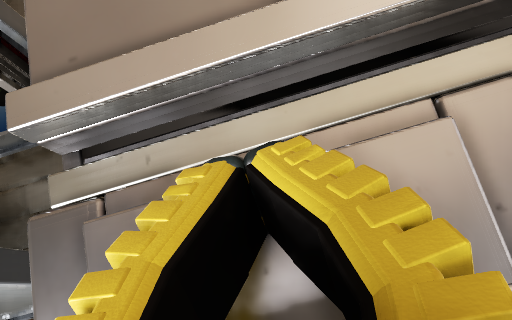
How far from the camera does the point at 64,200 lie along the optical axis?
212mm

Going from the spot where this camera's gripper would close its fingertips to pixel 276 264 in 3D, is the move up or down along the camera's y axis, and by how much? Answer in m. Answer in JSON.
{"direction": "down", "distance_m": 0.023}

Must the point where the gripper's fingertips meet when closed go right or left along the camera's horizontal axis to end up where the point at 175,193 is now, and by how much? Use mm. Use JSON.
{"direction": "left", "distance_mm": 22}

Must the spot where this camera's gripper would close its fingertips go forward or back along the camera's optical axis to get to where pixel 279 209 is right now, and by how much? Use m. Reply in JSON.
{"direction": "back", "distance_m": 0.027}

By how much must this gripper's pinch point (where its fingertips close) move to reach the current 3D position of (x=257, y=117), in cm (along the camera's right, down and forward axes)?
(0.1, -3.0, 6.3)

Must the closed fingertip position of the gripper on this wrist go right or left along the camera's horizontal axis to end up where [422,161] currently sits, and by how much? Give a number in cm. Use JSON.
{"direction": "right", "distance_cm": 5.3}

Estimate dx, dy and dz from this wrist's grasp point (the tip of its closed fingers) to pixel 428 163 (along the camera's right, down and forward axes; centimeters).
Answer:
(5.5, -0.9, 0.3)

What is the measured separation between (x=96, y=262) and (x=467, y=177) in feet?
0.413

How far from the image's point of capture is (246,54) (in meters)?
0.184

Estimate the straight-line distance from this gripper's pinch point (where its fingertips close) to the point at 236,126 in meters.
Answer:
0.070

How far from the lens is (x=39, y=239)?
191 mm

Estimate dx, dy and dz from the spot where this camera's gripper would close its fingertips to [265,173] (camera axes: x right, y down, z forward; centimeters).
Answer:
(0.2, -0.7, -1.9)

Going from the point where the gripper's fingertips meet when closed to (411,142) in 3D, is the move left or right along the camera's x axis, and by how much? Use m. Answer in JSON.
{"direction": "right", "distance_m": 0.050}

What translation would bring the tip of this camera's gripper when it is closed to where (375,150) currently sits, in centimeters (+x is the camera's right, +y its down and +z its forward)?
(3.9, -1.3, 0.7)

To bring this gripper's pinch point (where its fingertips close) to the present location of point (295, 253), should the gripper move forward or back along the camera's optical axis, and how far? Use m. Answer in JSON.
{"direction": "back", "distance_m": 0.021}

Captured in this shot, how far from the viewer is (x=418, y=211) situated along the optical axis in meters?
0.086

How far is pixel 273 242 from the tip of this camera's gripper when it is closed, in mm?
18

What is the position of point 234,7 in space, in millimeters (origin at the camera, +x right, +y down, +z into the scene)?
(-10, -72, 213)

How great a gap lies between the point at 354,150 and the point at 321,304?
0.050 metres
